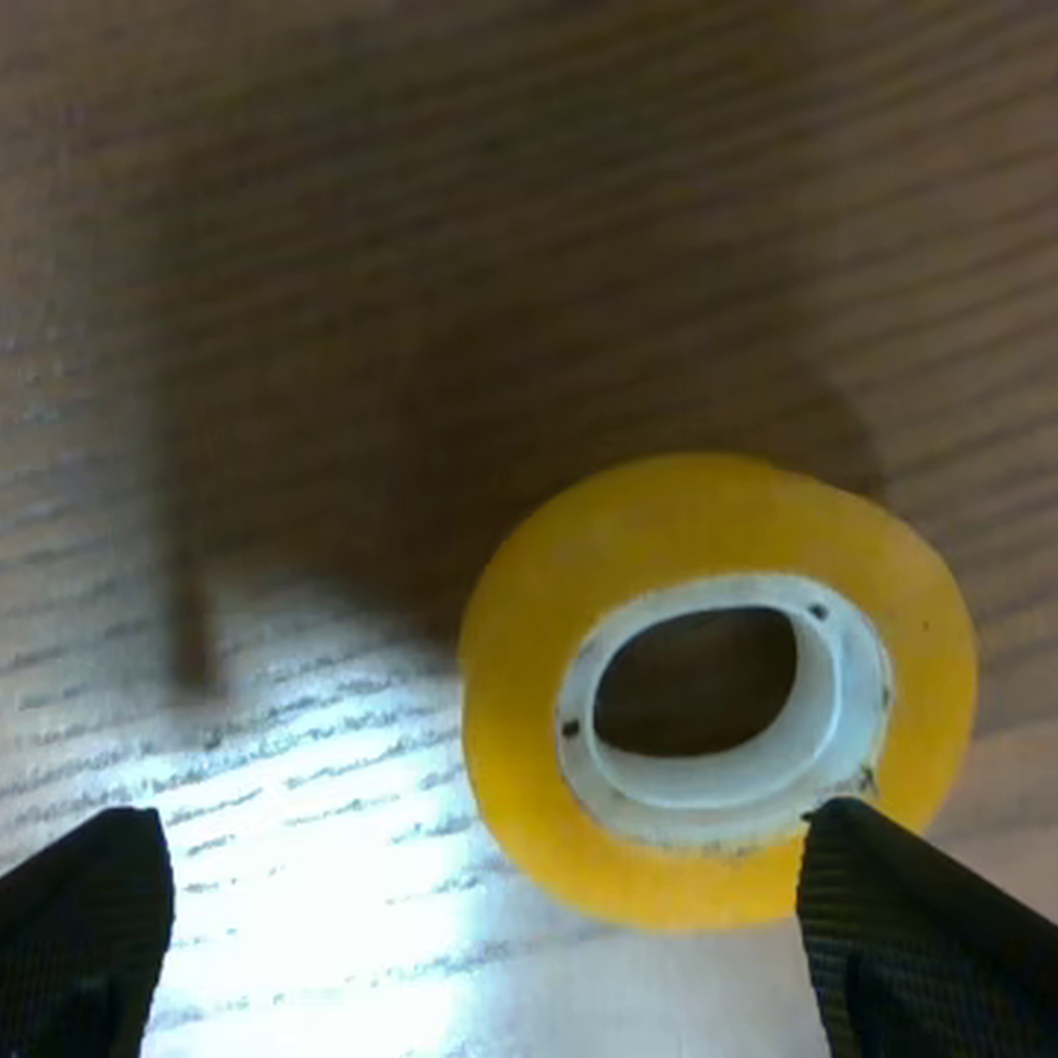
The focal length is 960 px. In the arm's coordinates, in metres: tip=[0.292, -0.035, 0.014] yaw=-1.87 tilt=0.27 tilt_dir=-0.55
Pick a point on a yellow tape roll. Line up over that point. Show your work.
Yellow tape roll: at (656, 839)
Spot straight below the gripper: (467, 811)
Gap right in the image ≈ 0.021 m
Gap up in the image ≈ -0.003 m
Image right, in the arm's axes = (cos(yaw), sin(yaw)) = (cos(-1.87), sin(-1.87)) = (-0.295, -0.956)
Image up, in the arm's axes = (-sin(yaw), cos(yaw)) = (0.956, -0.295)
Move = gap right × image right + gap up × image up = 0.021 × (-0.295, -0.956) + (-0.003) × (0.956, -0.295) = (-0.009, -0.019) m
Target = tip + move = (0.292, -0.035) + (-0.009, -0.019) = (0.283, -0.054) m
Length of the move = √((-0.009)² + (-0.019)²) = 0.021 m
Already lined up (within 0.02 m)? 0.021 ≥ 0.02, so no
